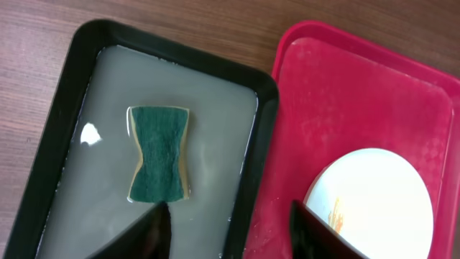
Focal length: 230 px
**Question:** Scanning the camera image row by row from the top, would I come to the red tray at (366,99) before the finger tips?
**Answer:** Yes.

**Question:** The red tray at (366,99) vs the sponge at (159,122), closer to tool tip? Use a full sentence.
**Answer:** The jaws are nearer to one of the red tray at (366,99) and the sponge at (159,122), namely the sponge.

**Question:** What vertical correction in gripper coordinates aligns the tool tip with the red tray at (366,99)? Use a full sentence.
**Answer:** For the arm to point straight at the red tray at (366,99), its up/down shift in the gripper's own frame is 2.4 cm down.

